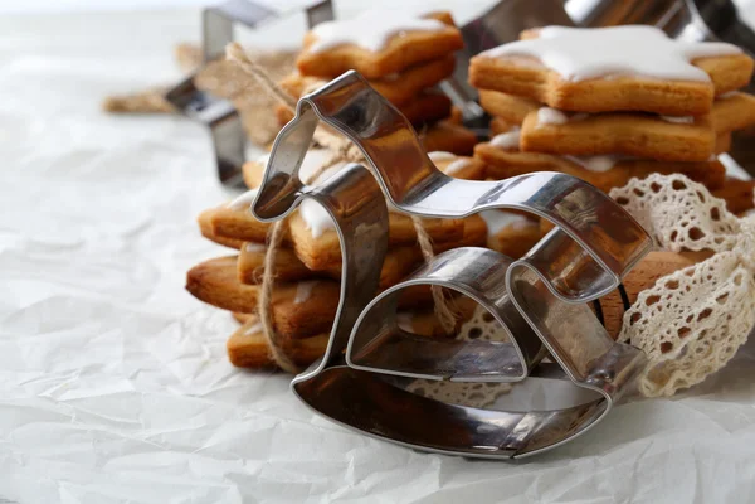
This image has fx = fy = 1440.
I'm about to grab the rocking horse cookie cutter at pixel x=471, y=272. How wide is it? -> roughly 6.7 cm
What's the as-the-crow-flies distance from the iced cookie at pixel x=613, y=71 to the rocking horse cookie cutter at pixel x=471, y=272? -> Estimated: 7.3 cm.
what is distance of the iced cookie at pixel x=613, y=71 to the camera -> Roughly 33.0 cm from the viewpoint.
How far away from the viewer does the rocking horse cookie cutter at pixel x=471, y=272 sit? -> 28.5 cm or so.
